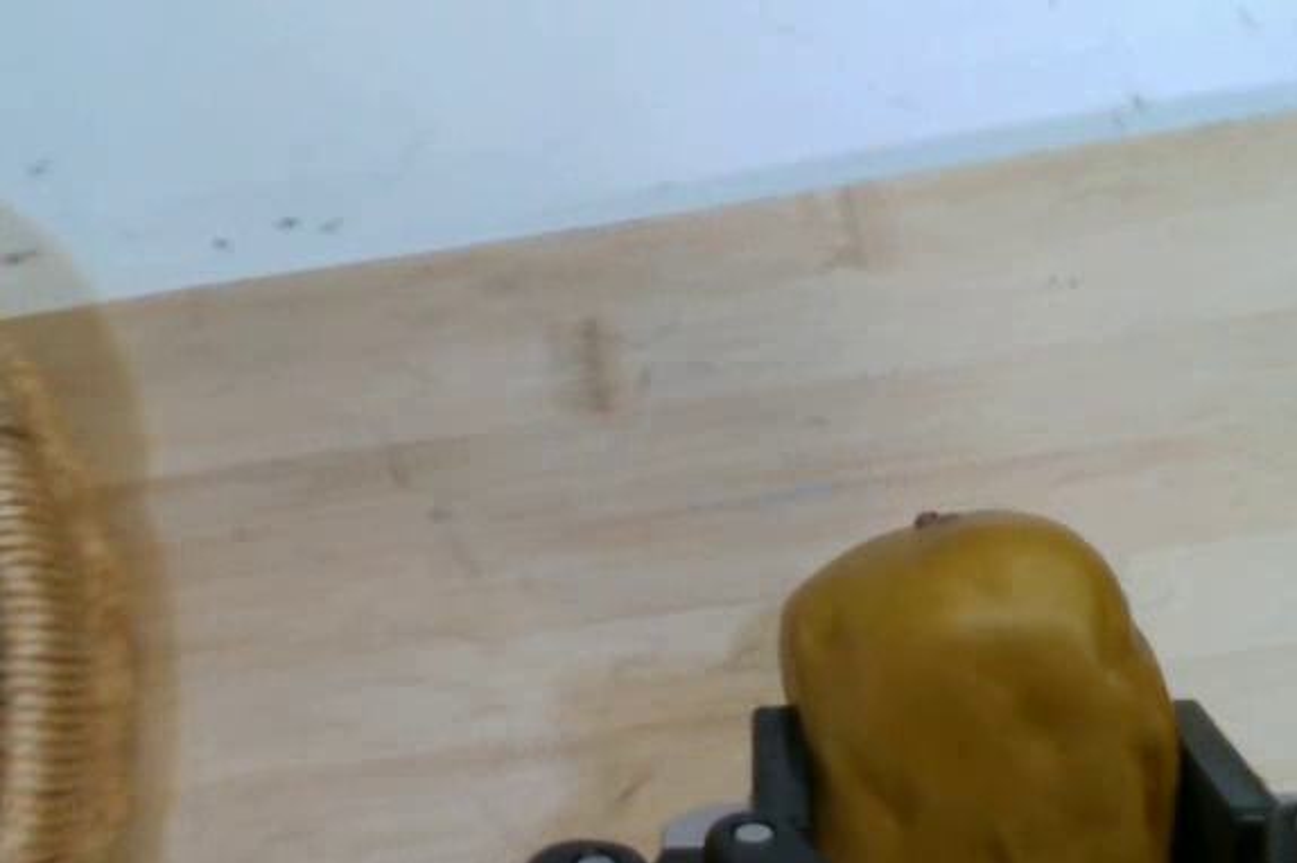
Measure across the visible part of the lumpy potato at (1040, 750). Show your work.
Physical span: about 4.4 cm
Endpoints: (813, 769), (1178, 740)
Span in the image = sqrt((1178 - 813)^2 + (769 - 740)^2) = 366 px
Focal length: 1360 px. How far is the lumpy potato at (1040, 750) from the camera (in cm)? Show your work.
Depth = focal length * physical span / span in the image = 1360 * 4.4 / 366 = 16.3 cm
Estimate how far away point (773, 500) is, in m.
0.313
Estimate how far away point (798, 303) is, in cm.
31.8
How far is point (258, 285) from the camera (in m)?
0.330
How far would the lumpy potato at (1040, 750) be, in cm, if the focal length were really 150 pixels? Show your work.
Depth = focal length * physical span / span in the image = 150 * 4.4 / 366 = 1.8 cm
